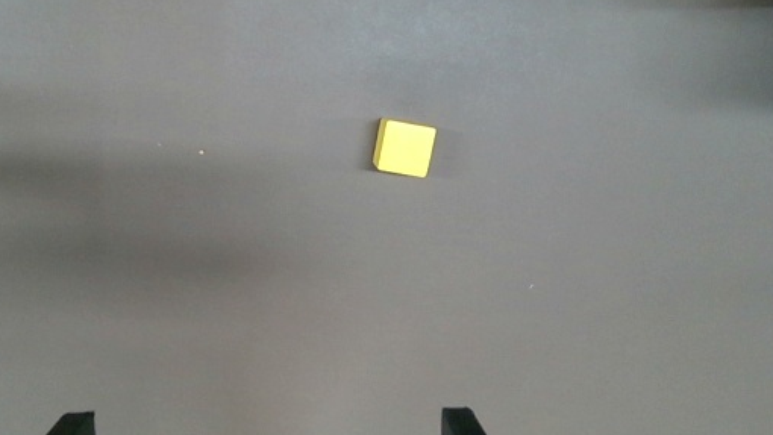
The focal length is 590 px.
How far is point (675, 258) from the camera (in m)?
0.645
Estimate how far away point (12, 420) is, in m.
0.697
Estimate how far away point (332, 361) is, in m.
0.675
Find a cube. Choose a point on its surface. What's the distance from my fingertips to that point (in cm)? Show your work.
Where the fingertips would meet: pixel (269, 420), depth: about 16.4 cm
Cube: pixel (406, 149), depth: about 57.9 cm
Ahead = object depth - fingertip depth = 57.9 - 16.4 = 41.5 cm
Right of the fingertips: about 10.8 cm
Down from the fingertips: about -11.7 cm
Distance = sqrt(ahead^2 + right^2 + down^2) = sqrt(41.5^2 + 10.8^2 + (-11.7)^2) = 44.4 cm
